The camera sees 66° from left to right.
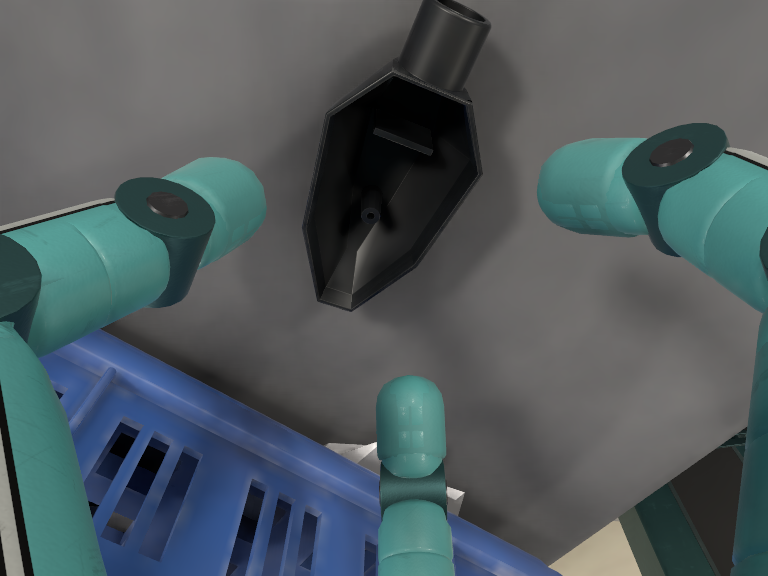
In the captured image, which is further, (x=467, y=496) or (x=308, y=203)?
(x=467, y=496)

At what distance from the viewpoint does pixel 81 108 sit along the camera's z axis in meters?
0.18

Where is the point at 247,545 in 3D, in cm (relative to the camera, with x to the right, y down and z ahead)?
(-5.9, 11.2, 25.6)

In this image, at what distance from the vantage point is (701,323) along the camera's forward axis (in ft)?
0.74

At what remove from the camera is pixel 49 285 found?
0.08 m

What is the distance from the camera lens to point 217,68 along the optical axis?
0.17 m

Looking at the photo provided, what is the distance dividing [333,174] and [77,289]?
0.351ft

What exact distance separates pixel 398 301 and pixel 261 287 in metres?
0.05

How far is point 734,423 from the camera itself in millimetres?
256

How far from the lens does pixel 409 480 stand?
0.15 m

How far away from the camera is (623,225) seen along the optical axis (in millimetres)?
109

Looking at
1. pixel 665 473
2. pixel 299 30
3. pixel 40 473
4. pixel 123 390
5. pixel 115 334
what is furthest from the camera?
pixel 665 473

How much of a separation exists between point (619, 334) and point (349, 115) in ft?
0.44

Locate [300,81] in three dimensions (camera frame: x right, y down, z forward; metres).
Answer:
(-0.025, -0.062, 0.176)

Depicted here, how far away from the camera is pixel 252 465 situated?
8.28 inches

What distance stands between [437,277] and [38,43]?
0.469 feet

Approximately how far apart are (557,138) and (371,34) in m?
0.07

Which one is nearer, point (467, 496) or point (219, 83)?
point (219, 83)

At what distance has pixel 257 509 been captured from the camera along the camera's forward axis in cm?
26.2

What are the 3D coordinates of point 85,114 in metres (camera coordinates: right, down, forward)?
(-0.091, -0.053, 0.180)

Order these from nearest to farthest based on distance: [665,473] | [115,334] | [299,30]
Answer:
[299,30]
[115,334]
[665,473]

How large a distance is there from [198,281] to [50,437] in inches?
6.06
